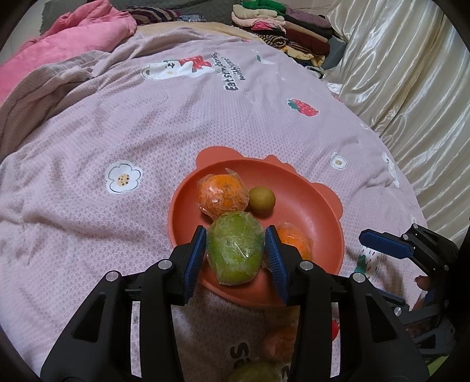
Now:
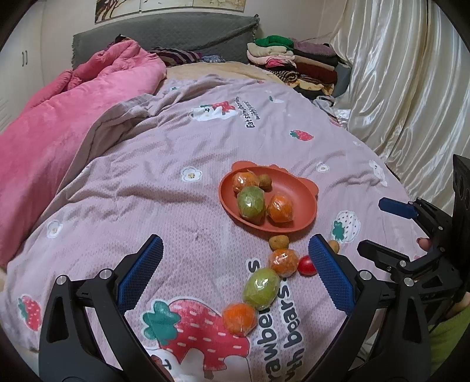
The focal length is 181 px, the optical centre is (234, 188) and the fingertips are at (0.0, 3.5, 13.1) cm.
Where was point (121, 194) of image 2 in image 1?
[27, 219]
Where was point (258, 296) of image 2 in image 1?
out of view
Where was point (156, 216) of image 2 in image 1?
[72, 262]
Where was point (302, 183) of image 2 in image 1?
[320, 195]
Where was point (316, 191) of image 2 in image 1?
[340, 211]
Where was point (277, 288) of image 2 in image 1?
out of view
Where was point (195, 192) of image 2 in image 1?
[123, 224]
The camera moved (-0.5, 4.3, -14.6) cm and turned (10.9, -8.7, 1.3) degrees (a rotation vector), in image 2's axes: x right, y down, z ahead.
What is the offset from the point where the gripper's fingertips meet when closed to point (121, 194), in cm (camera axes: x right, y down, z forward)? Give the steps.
Same point in image 1: (27, 219)
Lens distortion: too large to triangulate
Depth ≈ 24.8 cm
Right of the camera ≈ -18.1 cm
Down from the camera ≈ 0.9 cm
From the fingertips = (right, down, depth) - fingertips = (-18.1, 0.9, 24.8) - (0.0, 3.5, 13.1) = (-18.1, -2.6, 11.7) cm
Would closing now pinch that exact spot? no
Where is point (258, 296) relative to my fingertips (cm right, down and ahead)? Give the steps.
Same point in image 1: out of view, so can't triangulate
Depth ≈ 16.8 cm
Right of the camera ≈ 2.5 cm
Down from the camera ≈ 11.6 cm
From the fingertips = (right, down, depth) - fingertips = (2.5, 11.6, 16.8) - (0.0, 3.5, 13.1) = (2.5, 8.1, 3.7) cm
Would closing now pinch that exact spot? no
